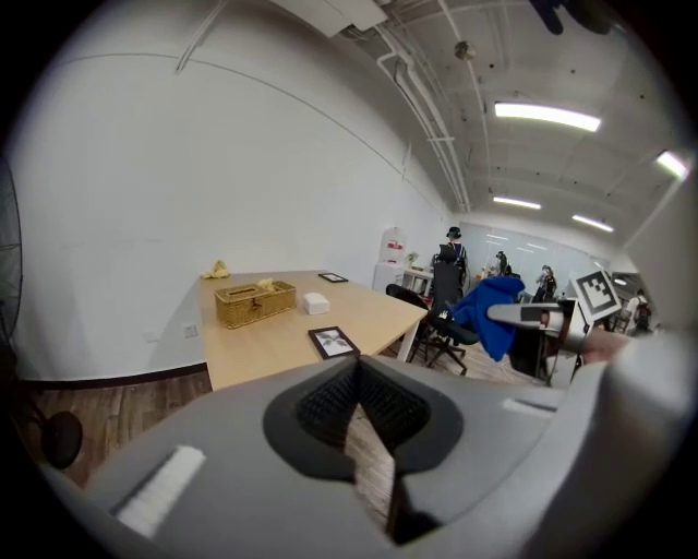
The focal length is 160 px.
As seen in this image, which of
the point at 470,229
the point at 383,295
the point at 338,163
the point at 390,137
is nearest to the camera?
the point at 383,295

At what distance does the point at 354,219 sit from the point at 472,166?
4333 millimetres

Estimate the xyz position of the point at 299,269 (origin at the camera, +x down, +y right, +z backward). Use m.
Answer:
(-0.083, -0.431, -1.360)

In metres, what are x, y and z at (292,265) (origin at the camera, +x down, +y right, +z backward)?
(-0.107, -0.471, -1.308)

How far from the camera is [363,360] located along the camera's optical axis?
0.336ft

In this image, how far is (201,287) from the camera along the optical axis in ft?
2.226

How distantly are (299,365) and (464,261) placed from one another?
7.890ft

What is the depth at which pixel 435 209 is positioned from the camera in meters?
3.407

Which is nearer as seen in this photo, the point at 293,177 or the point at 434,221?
the point at 293,177

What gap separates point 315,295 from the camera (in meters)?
0.709

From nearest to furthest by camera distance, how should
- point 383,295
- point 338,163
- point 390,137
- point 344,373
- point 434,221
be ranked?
point 344,373
point 383,295
point 338,163
point 390,137
point 434,221

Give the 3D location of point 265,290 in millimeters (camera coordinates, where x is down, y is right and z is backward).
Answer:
(44, -305, -553)

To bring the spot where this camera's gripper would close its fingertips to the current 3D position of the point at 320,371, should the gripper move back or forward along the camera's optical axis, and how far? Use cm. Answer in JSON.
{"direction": "back", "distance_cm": 2.1}

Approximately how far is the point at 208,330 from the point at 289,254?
925 mm

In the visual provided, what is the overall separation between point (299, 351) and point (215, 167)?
3.718 feet

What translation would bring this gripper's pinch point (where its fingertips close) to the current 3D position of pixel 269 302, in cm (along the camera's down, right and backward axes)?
(3.6, -30.2, -45.5)

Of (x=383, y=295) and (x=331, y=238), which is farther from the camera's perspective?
(x=331, y=238)

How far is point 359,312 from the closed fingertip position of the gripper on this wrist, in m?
0.643

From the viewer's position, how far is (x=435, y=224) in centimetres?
361.4

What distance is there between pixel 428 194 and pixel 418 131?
4.025 feet

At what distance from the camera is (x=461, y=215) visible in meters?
4.565

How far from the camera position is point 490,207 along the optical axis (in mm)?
3937

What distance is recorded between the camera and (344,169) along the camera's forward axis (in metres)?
1.399

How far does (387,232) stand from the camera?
2.075 m

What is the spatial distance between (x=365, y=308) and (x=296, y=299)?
34.5 centimetres

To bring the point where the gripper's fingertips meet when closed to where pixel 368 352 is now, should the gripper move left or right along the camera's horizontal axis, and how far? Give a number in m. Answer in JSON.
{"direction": "right", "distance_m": 0.046}

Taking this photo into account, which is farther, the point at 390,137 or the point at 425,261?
the point at 425,261
